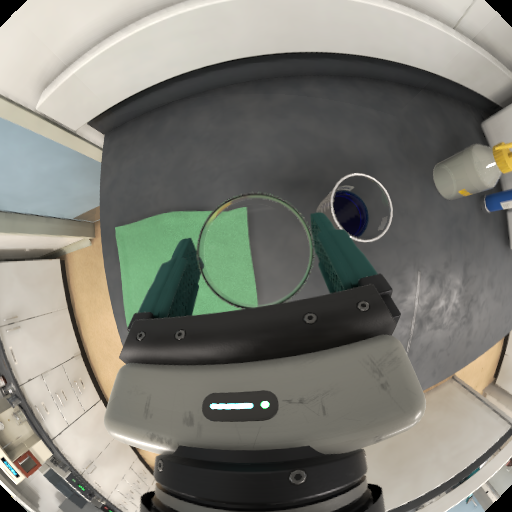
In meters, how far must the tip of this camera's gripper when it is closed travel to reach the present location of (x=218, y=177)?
0.190

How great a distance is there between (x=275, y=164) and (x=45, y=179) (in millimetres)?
932

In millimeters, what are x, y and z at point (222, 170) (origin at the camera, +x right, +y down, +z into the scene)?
(-52, -132, 297)

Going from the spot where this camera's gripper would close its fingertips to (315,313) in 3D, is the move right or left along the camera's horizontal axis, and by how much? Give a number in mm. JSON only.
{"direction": "right", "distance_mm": 21}

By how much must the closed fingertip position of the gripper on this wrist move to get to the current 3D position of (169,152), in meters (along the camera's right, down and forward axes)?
(-0.147, -0.167, 0.151)

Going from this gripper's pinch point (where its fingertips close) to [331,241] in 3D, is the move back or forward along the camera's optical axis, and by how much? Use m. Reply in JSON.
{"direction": "back", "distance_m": 0.045}

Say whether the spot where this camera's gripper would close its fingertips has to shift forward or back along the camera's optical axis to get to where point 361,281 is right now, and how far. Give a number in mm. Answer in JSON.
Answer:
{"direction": "back", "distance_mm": 76}

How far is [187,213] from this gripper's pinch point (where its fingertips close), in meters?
0.185

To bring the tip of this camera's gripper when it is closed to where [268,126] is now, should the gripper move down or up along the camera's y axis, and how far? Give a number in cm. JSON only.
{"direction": "up", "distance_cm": 19.8}

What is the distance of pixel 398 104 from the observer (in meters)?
0.263

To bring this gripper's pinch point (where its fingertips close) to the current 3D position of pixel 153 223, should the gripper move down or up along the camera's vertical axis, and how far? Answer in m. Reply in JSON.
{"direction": "up", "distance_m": 0.042}

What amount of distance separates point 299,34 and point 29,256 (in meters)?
2.470

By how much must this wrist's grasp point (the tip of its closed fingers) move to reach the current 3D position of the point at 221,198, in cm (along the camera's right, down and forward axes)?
(-4.9, -7.5, 14.5)

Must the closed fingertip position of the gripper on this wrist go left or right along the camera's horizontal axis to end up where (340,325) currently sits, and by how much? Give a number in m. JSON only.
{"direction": "right", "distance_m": 0.027}

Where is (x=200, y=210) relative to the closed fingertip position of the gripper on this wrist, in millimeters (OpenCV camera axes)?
(-82, -58, 149)

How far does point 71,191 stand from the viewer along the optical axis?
684mm

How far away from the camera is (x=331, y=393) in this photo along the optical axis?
3.9cm

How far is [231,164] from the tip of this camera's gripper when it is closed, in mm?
196

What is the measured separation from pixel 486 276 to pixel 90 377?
257.2 cm

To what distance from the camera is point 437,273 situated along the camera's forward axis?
0.269m
